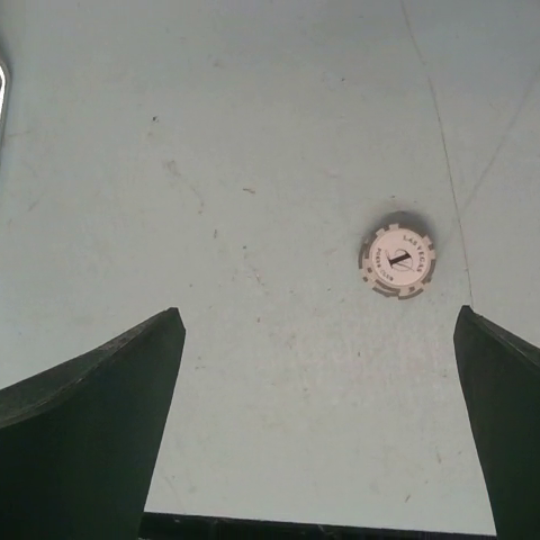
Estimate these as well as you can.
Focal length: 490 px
depth of the white round chip ... 27.4 cm
the white round chip width ... 4.1 cm
